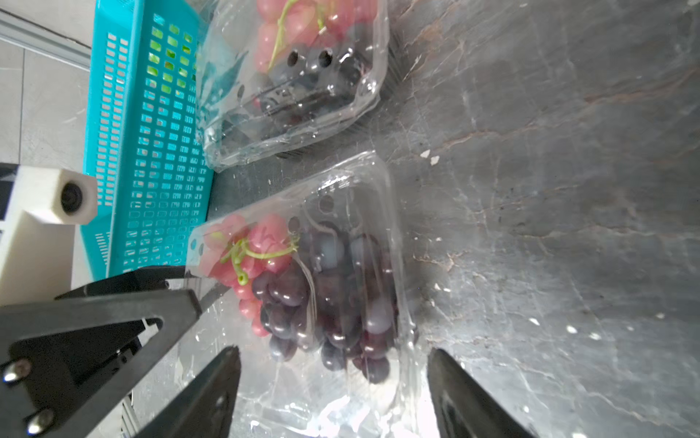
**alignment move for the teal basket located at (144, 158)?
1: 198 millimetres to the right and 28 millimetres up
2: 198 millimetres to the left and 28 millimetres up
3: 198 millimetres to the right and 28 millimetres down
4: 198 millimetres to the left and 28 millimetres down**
2

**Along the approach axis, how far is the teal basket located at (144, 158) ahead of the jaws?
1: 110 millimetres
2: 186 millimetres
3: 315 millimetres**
2

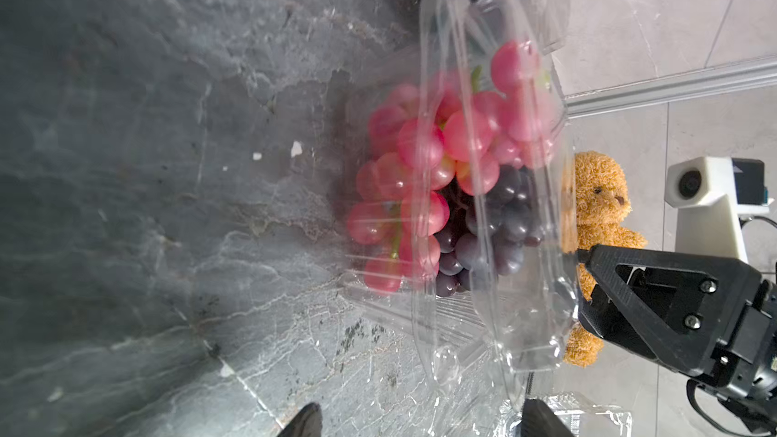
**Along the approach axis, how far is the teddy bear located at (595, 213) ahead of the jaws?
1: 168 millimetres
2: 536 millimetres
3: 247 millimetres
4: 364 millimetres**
4

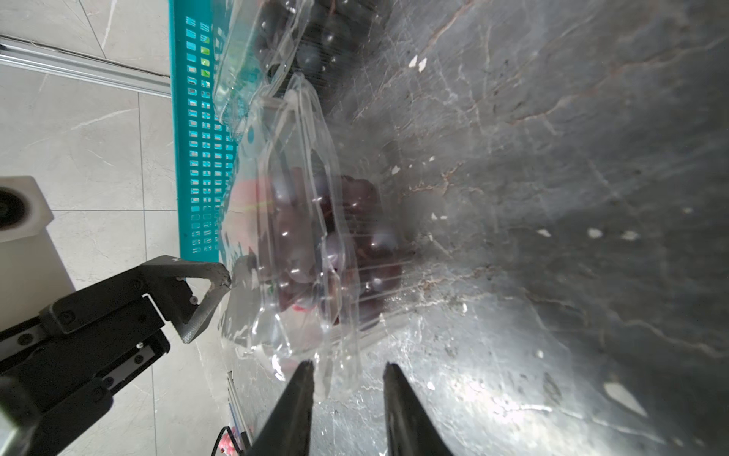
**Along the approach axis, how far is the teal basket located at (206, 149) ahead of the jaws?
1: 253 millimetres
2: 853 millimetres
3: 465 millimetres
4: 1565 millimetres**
1

